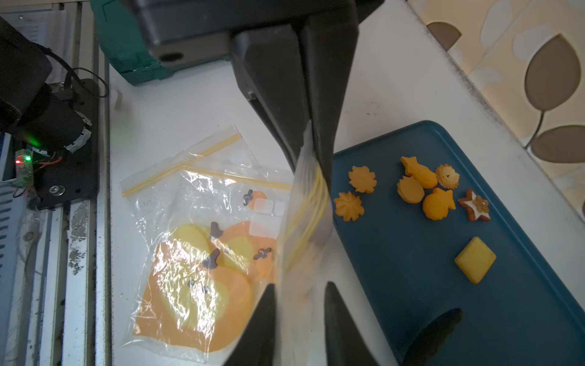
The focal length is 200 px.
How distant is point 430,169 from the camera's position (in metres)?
0.353

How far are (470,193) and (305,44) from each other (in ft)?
1.260

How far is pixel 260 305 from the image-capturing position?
0.079 m

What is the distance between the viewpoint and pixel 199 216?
0.283 metres

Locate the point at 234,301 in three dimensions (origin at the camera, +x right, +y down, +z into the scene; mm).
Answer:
(-74, 135, 245)

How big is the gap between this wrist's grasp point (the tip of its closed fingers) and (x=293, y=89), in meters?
0.086

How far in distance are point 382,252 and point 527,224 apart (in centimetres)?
27.0

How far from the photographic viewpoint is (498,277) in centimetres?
29.5

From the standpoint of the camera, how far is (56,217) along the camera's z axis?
0.264m

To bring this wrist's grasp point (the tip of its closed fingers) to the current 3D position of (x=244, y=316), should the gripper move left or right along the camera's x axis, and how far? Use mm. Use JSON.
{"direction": "left", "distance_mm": 62}

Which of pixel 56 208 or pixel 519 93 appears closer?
pixel 56 208

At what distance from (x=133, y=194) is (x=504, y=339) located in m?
0.526

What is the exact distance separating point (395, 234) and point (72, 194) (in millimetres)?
444

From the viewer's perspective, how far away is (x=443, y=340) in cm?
23.5

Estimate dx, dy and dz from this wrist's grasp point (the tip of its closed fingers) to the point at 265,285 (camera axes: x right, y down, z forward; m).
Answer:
(-0.040, 0.073, 0.162)

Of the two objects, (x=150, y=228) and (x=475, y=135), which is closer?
(x=150, y=228)

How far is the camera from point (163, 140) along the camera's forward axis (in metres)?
0.323

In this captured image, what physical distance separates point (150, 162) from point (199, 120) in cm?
9.6

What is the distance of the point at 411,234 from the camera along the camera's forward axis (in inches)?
11.93

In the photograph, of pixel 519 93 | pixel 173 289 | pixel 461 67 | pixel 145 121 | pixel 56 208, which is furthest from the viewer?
pixel 461 67

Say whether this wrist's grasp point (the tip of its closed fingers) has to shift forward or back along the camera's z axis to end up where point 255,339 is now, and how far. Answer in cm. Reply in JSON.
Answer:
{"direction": "back", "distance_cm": 3.1}

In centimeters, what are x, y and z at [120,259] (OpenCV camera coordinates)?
(-21.9, 9.3, 25.4)

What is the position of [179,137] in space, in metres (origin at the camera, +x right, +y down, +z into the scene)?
(-0.188, -0.063, 0.329)

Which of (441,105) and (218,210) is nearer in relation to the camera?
(218,210)

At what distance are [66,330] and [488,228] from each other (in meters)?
0.568

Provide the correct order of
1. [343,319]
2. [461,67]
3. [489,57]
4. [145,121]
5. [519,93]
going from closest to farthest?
[343,319]
[145,121]
[519,93]
[489,57]
[461,67]

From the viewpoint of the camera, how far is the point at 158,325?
230 millimetres
